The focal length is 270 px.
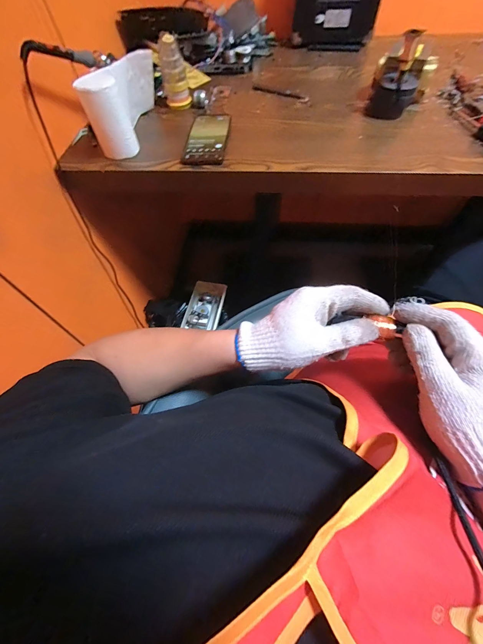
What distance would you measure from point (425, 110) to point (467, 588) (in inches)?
28.03

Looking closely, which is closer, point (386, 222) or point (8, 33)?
point (8, 33)

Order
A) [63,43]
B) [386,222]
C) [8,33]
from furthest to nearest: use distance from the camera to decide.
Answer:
[386,222] > [63,43] > [8,33]

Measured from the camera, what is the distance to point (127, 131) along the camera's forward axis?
46.8 centimetres

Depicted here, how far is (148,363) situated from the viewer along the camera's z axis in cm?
33.2

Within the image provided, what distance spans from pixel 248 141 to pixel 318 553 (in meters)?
0.572

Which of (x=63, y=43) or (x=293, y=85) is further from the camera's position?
(x=293, y=85)

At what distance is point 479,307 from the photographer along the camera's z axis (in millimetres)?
473

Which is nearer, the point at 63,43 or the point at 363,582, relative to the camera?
the point at 363,582

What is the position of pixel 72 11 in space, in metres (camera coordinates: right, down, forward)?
(-0.305, -0.562, 0.496)

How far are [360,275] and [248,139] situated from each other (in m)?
0.984

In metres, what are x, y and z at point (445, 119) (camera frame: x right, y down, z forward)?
(0.378, -0.375, 0.509)

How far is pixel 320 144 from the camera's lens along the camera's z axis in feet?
1.612

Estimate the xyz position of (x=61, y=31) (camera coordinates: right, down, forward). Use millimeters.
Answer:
(-312, -504, 475)

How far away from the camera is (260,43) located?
2.359 feet

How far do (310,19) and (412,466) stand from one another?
97.2cm

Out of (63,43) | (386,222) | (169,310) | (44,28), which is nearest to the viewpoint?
(44,28)

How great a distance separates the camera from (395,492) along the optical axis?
0.178 meters

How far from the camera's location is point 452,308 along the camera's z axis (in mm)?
475

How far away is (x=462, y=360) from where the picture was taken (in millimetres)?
236

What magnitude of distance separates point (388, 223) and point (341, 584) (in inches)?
50.00

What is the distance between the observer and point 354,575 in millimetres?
153

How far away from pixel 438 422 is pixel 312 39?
939mm
